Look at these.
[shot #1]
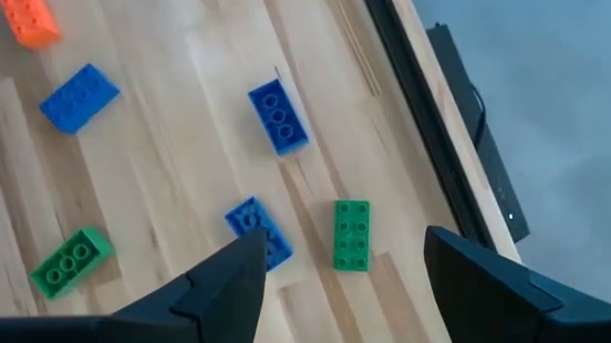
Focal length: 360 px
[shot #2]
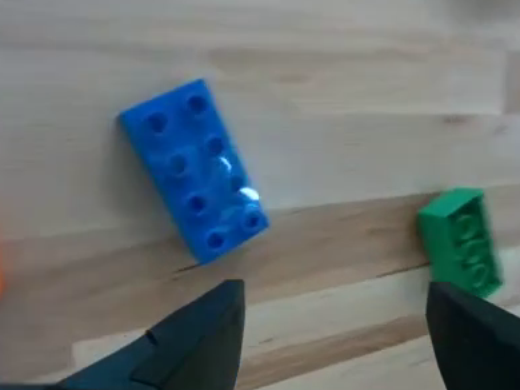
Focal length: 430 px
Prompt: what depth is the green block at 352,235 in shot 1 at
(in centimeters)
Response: 32.4

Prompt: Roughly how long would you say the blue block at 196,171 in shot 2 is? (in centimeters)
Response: 6.3

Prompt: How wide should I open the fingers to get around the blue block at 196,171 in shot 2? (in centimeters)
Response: 3.3

